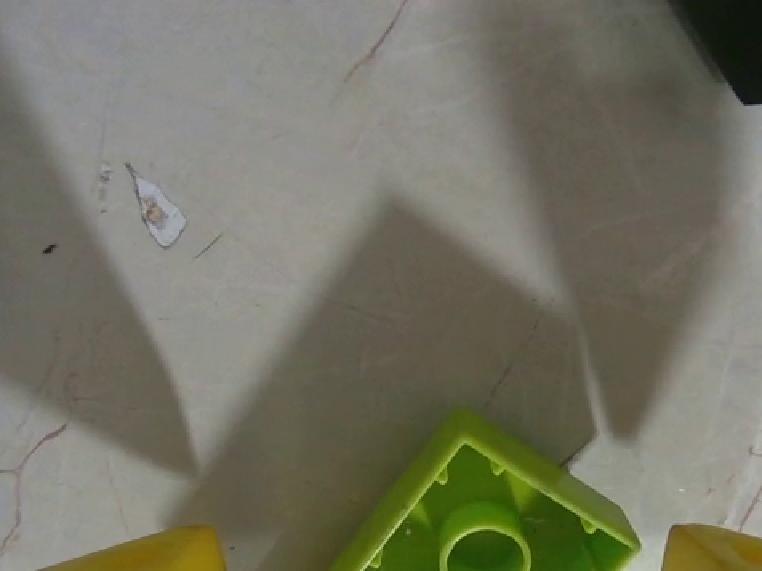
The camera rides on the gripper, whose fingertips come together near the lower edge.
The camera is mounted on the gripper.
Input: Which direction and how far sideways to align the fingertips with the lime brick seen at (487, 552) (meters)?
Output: Right: 0.007 meters.
